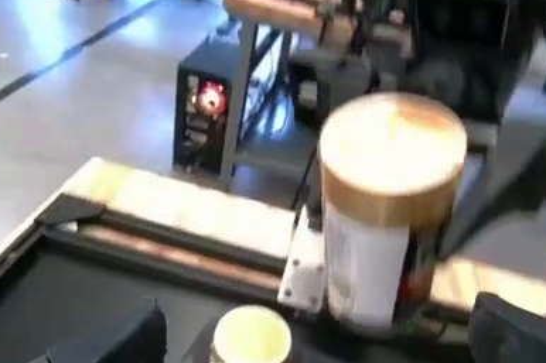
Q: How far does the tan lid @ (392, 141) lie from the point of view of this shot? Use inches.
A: Somewhere near 7.5 inches.
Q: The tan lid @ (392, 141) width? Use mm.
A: Just about 55 millimetres.
